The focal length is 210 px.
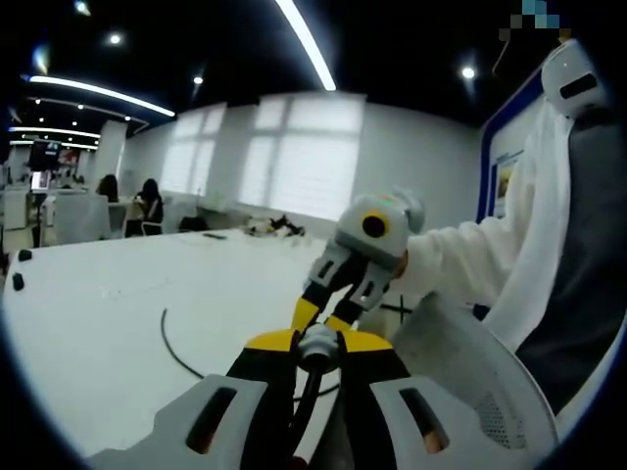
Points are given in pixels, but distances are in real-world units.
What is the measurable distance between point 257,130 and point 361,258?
273.2cm

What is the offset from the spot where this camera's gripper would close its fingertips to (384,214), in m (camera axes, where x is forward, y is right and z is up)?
(0.075, 0.062, 0.081)

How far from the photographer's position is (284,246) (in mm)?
1460

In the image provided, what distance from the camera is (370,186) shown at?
2.156m

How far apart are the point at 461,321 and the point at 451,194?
2262mm

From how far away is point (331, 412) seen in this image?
24.5 centimetres

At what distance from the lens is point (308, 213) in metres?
2.366

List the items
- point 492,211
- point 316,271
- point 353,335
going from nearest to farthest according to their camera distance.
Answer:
point 353,335 → point 316,271 → point 492,211

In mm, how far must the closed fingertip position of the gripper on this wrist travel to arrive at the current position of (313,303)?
66

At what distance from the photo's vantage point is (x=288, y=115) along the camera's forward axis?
2.285 meters

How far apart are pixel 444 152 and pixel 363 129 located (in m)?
0.974

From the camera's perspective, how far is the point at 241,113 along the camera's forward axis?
2424mm

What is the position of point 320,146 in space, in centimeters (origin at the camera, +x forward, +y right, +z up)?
(224.5, 5.6, 106.3)

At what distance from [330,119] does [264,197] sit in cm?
124.7

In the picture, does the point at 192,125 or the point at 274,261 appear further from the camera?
the point at 192,125

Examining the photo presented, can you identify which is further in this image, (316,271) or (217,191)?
(217,191)

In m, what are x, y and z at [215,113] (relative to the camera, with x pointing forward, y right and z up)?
(2.517, -1.568, 1.939)

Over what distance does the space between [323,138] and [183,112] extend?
273.7 centimetres

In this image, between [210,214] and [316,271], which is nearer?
[316,271]

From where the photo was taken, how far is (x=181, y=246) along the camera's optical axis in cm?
92.0

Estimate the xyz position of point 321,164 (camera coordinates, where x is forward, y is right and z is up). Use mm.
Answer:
(2265, 66, 832)

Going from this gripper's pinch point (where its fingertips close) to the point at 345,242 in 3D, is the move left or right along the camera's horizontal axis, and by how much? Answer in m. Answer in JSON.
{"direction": "right", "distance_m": 0.029}

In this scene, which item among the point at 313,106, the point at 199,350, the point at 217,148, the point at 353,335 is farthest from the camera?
the point at 217,148

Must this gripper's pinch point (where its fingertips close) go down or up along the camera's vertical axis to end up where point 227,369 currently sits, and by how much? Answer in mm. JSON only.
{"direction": "down", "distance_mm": 181}

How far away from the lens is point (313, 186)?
7.583 ft

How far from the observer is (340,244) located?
0.232m

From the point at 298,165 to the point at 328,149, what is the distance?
15.94 inches
